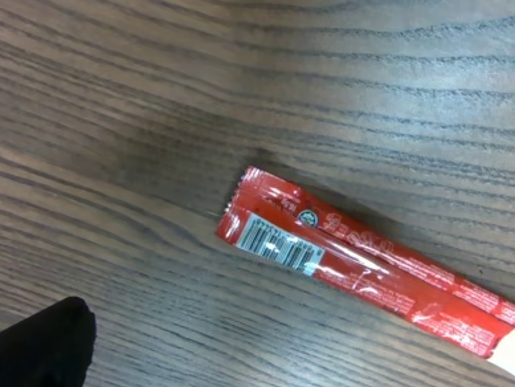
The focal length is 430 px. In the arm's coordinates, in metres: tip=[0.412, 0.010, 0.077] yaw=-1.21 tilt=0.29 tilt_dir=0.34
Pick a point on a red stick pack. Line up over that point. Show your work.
Red stick pack: at (268, 227)
Going straight down, the gripper lands at: (311, 226)
Offset right in the picture ≈ -0.017 m
Offset up in the picture ≈ -0.001 m
Picture right, in the arm's axes = (cos(yaw), sin(yaw)) = (cos(-1.21), sin(-1.21)) = (0.353, -0.936)
Picture up, in the arm's axes = (-sin(yaw), cos(yaw)) = (0.936, 0.353)
Move = offset right × picture right + offset up × picture up = -0.017 × (0.353, -0.936) + (-0.001) × (0.936, 0.353) = (-0.007, 0.016) m
Target = tip + move = (0.412, 0.010) + (-0.007, 0.016) = (0.405, 0.026) m
Length of the move = √((-0.007)² + 0.016²) = 0.017 m
Lined up before the move (within 0.02 m)? 0.017 < 0.02, so yes
